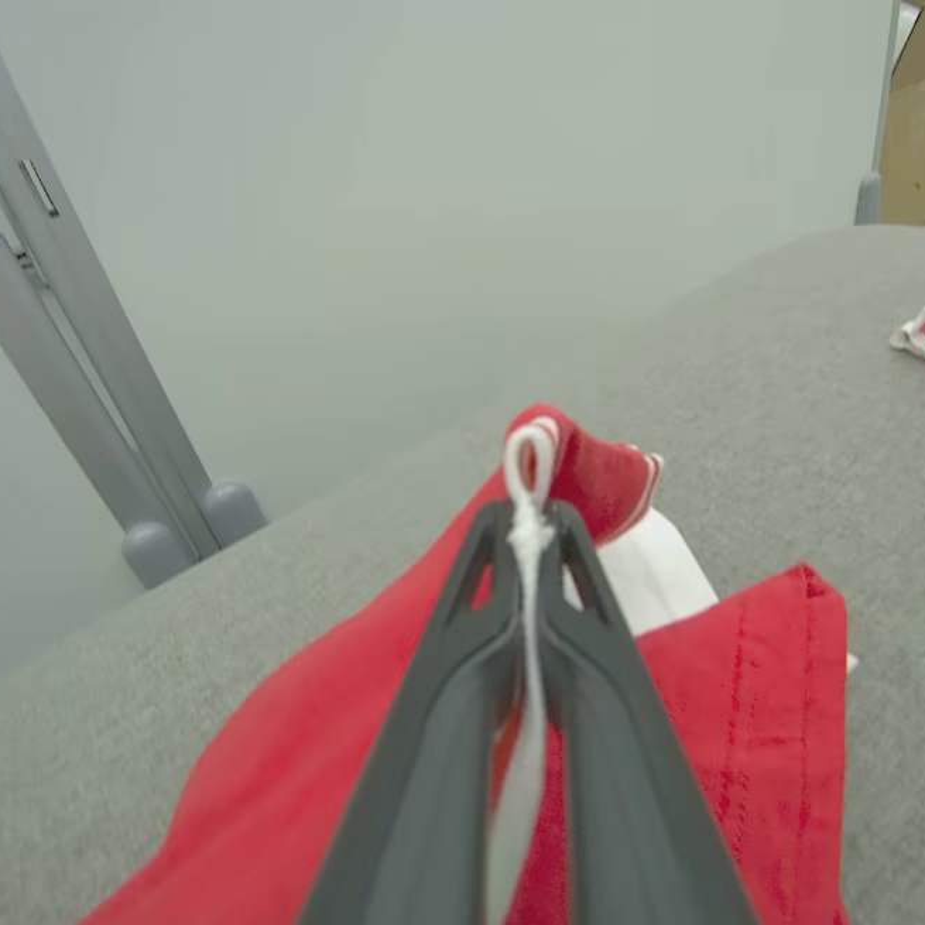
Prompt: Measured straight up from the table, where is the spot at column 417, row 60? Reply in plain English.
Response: It's 13.2 cm up.

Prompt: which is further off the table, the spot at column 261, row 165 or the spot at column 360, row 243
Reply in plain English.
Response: The spot at column 261, row 165 is higher.

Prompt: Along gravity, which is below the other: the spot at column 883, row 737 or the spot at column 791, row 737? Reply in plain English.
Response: The spot at column 883, row 737 is lower.

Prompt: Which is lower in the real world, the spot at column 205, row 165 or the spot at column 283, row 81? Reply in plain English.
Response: It's the spot at column 205, row 165.

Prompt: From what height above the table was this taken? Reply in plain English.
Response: It's 17.1 cm up.

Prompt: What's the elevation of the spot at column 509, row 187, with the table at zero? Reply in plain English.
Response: Its height is 1.8 cm.

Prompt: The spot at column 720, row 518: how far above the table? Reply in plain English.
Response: Its height is 0.0 cm.

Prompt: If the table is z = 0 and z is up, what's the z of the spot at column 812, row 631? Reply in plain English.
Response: Its height is 2.5 cm.

